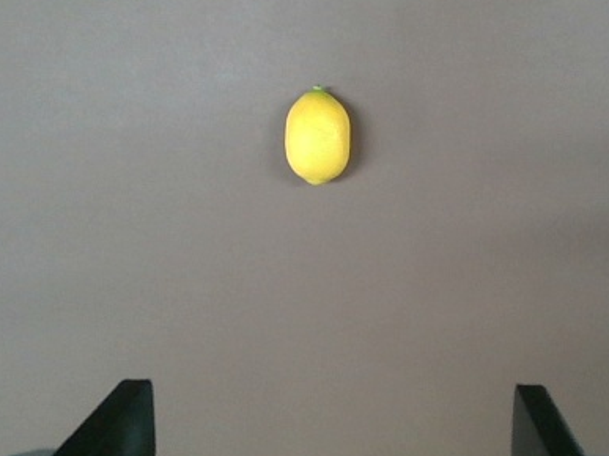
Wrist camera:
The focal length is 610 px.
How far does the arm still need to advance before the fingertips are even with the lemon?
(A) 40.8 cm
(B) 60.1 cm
A
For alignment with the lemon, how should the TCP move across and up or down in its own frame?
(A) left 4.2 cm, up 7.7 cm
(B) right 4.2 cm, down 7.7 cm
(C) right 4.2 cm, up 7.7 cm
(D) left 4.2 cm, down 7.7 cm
A
